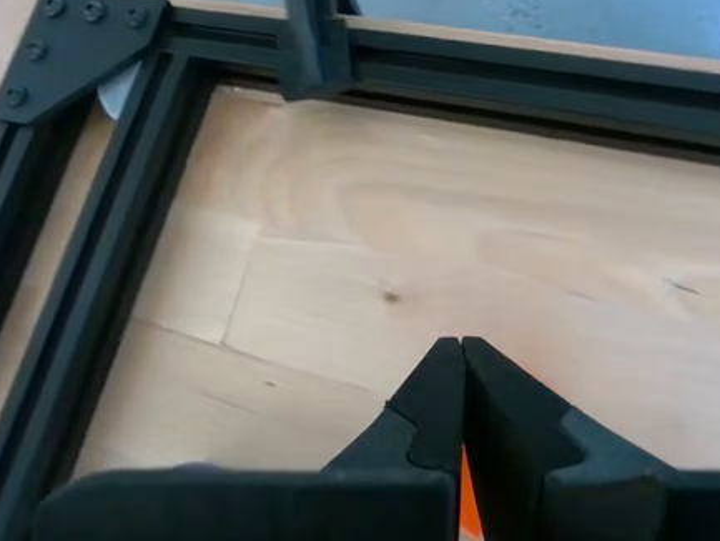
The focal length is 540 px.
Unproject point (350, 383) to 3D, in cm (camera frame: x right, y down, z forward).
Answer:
(-0.3, 3.6, 17.1)

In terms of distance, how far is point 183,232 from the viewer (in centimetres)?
19.8

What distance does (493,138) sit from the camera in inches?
6.91

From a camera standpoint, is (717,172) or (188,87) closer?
(717,172)

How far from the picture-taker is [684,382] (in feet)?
0.469

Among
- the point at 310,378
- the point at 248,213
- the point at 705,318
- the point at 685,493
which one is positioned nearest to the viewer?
the point at 685,493

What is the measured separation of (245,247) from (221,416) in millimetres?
57

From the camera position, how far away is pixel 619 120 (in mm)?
156

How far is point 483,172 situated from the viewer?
174 millimetres

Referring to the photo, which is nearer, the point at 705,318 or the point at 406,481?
the point at 406,481

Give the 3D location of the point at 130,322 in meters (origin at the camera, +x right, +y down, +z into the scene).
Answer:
(-0.080, 0.018, 0.196)

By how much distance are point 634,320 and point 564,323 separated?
20mm

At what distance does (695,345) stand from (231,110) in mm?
173

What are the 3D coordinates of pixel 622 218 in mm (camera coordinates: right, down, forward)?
(80, -16, 157)

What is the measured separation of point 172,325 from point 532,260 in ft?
0.405

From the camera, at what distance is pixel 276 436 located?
0.169m

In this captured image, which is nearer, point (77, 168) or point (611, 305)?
point (611, 305)

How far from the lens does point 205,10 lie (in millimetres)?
193

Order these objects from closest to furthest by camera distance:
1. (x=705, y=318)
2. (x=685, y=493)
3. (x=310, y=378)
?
(x=685, y=493) → (x=705, y=318) → (x=310, y=378)

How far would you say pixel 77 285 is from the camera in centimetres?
18.8

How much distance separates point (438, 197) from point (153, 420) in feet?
0.397

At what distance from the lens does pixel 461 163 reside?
0.581 ft

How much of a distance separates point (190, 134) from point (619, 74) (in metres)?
0.148
